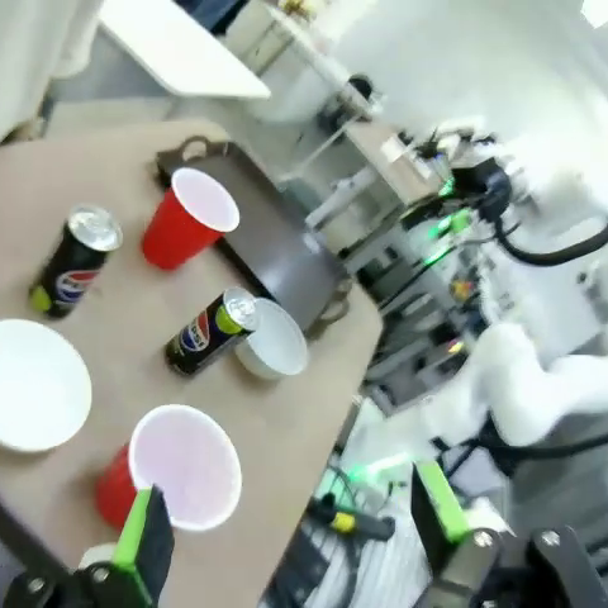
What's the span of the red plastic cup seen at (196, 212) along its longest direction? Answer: In the real world, the longest dimension of the red plastic cup seen at (196, 212) is about 126 mm.
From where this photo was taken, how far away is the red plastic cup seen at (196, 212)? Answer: The distance between the lens and the red plastic cup seen at (196, 212) is 514 mm.
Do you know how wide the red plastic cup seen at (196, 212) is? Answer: The red plastic cup seen at (196, 212) is approximately 81 mm in width.
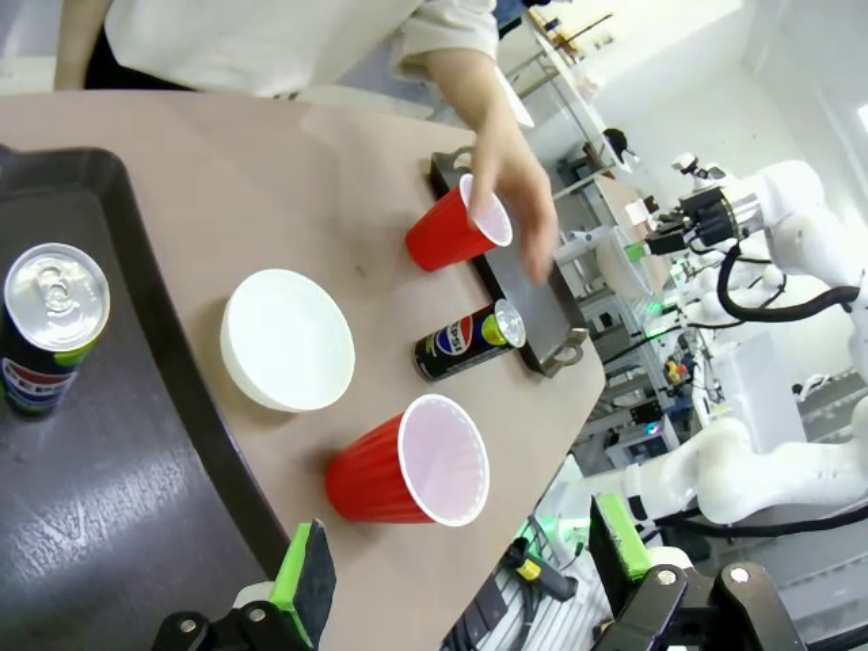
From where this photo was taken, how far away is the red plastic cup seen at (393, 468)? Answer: The distance between the lens and the red plastic cup seen at (393, 468) is 323 mm.
